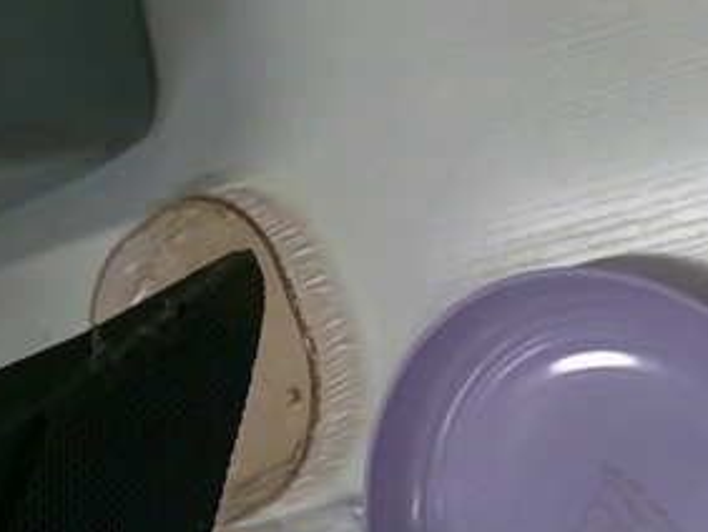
Of the point at 576,234 and the point at 159,134, is the latter farther from the camera? Write 1 for yes and 0 for no.

1

Of the point at 219,332 and the point at 488,432, is the latter farther from the camera? Write 1 for yes and 0 for no.

1

Of the point at 596,377 and the point at 134,319, is the latter farther from the camera? Write 1 for yes and 0 for no.

0

